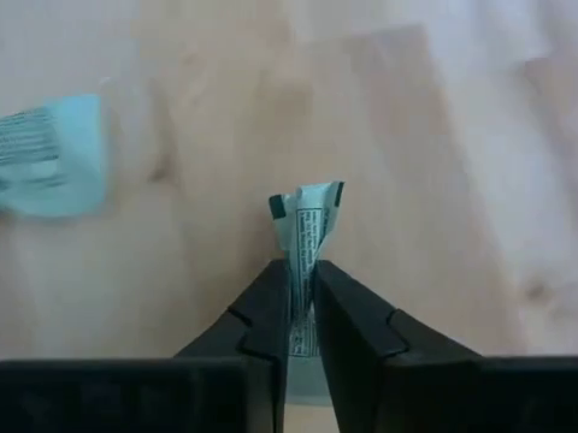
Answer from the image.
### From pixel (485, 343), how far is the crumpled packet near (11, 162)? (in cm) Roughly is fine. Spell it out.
Fourteen centimetres

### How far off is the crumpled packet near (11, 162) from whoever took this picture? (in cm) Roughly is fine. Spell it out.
Ten centimetres

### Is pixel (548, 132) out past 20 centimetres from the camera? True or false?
False

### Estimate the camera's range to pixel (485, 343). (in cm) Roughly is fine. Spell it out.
Twelve centimetres

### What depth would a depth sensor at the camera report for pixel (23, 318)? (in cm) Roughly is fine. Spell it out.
Ten centimetres

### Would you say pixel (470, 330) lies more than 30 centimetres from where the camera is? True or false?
False

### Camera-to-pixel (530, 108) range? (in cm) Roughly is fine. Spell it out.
Thirteen centimetres

